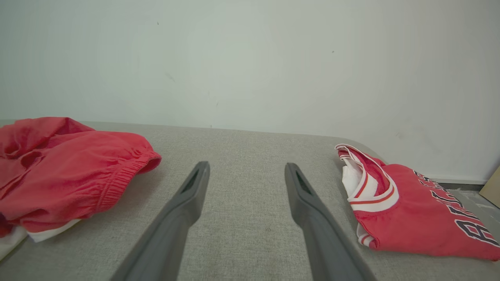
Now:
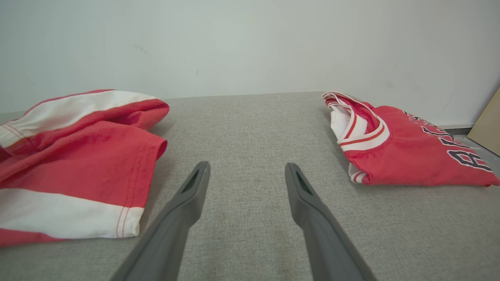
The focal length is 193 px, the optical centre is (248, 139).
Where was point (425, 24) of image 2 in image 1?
[440, 82]
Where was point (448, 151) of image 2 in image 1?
[456, 221]
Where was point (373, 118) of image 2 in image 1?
[384, 178]
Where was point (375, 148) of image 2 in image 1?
[384, 211]
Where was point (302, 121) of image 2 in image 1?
[314, 170]
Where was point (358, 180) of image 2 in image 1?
[366, 243]
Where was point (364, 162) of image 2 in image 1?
[372, 225]
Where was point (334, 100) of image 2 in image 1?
[347, 153]
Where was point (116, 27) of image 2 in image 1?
[151, 55]
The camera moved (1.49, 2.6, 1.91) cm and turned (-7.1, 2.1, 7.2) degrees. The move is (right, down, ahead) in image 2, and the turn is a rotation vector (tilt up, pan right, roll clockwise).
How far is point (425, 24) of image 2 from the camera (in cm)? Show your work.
Same point in image 1: (440, 82)
Lens distortion: too large to triangulate
Depth ≈ 59.2 cm
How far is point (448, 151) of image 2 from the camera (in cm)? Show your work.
Same point in image 1: (456, 221)
Lens distortion: too large to triangulate
Depth ≈ 23.1 cm
